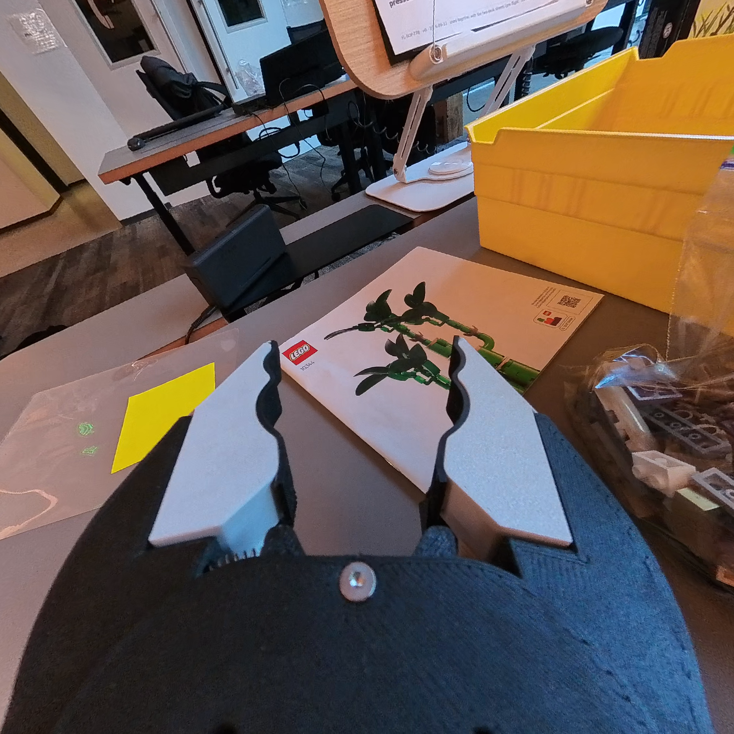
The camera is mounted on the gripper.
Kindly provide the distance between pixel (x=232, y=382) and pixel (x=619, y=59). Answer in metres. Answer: approx. 0.435 metres
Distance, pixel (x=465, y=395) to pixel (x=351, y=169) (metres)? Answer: approx. 2.083 metres
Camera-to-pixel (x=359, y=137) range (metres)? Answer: approx. 1.670 metres
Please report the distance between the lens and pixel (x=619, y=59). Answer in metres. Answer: approx. 0.281 metres
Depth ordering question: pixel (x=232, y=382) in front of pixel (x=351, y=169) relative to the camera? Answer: yes
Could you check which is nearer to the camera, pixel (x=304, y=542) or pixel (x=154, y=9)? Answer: pixel (x=304, y=542)
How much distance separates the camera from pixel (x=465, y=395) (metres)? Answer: approx. 0.097 metres
